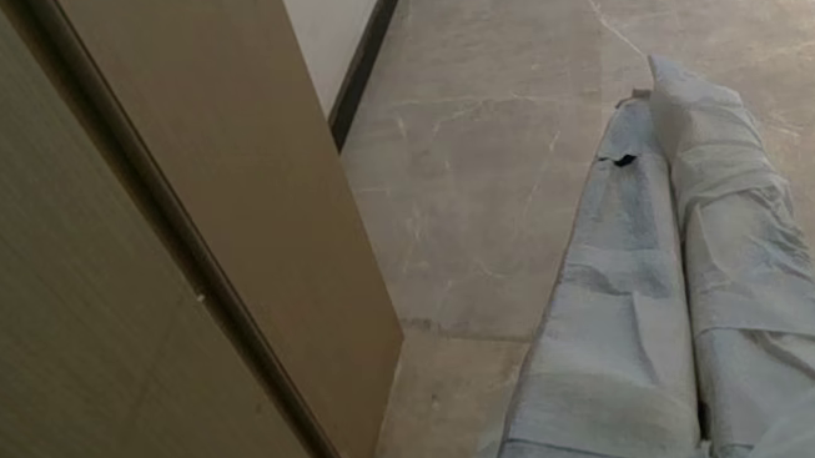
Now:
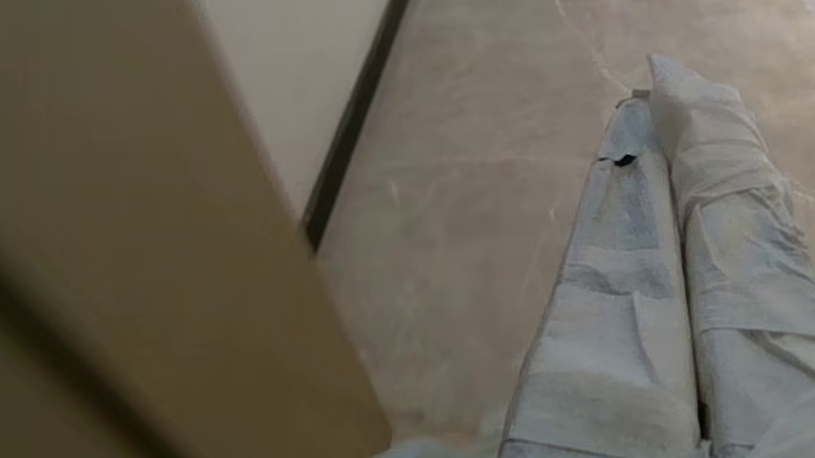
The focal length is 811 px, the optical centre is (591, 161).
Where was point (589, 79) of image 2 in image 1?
[588, 27]
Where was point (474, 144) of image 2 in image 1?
[479, 85]
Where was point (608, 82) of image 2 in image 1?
[606, 30]
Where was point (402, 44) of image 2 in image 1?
out of view
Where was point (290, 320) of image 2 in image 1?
[317, 200]
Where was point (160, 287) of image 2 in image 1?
[213, 136]
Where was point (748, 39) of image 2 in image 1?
out of view
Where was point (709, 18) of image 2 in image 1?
out of view
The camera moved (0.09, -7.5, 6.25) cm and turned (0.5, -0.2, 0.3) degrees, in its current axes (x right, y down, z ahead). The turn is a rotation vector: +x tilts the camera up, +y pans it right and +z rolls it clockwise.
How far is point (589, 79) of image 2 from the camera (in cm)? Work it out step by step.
Same point in image 1: (588, 27)
Lens distortion: small
Without the rotation = (588, 27) rotated by (-0.5, 0.2, -0.3) degrees = (590, 34)
Parallax in y = 34 - 79 = -45 px
Pixels from centre = 34 - 161 = -127 px
Depth = (focal length · move down - pixels from centre · move ahead) / parallax = (811 · (-7.5) - (-127) · 6.25) / (-45) = (-6082.5 - (-793.75)) / (-45) = -5288.75 / (-45) = 117.5 cm
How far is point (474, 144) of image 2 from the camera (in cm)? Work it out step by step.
Same point in image 1: (479, 85)
Lens distortion: small
Without the rotation = (479, 85) rotated by (-0.5, 0.2, -0.3) degrees = (482, 93)
Parallax in y = 93 - 144 = -51 px
Pixels from centre = 93 - 161 = -68 px
Depth = (focal length · move down - pixels from centre · move ahead) / parallax = (811 · (-7.5) - (-68) · 6.25) / (-51) = (-6082.5 - (-425)) / (-51) = -5657.5 / (-51) = 110.9 cm
